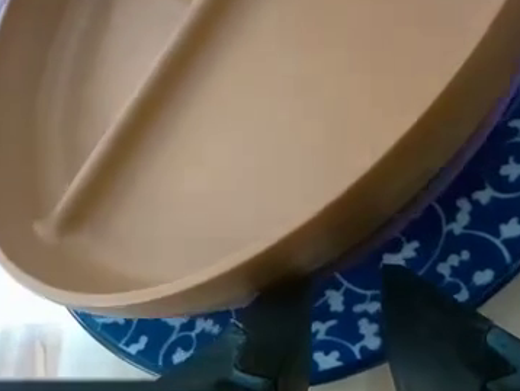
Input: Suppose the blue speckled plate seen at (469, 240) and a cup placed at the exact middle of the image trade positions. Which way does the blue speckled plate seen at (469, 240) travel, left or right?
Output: left
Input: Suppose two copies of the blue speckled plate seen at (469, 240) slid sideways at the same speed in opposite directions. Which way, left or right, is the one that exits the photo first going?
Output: right
